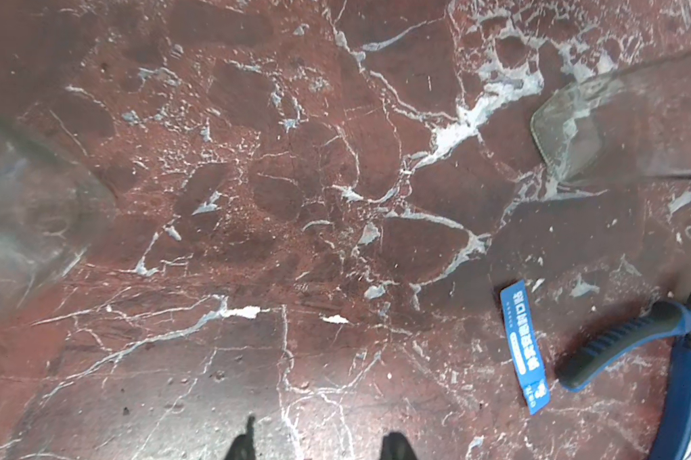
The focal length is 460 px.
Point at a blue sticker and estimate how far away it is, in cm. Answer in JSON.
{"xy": [529, 369], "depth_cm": 29.8}
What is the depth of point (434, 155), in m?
0.28
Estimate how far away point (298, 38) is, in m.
0.25
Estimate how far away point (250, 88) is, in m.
0.25
